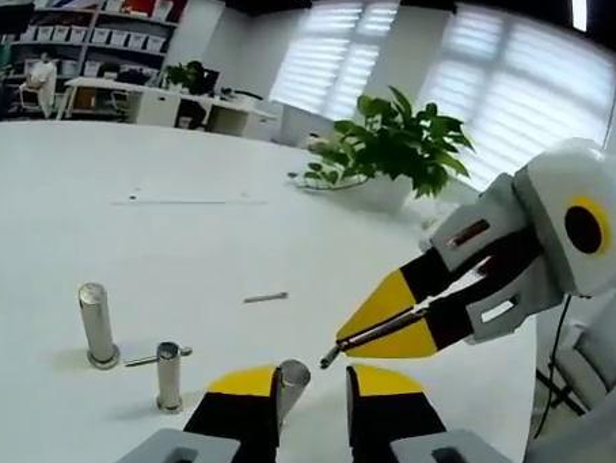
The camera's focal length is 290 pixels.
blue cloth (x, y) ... Not in frame
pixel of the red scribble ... Not found
true distance the spot at pixel (228, 352) to the loose cotter pin at (266, 298) ... 9 cm
closer: the spot at pixel (414, 322) or the spot at pixel (482, 76) ... The spot at pixel (414, 322)
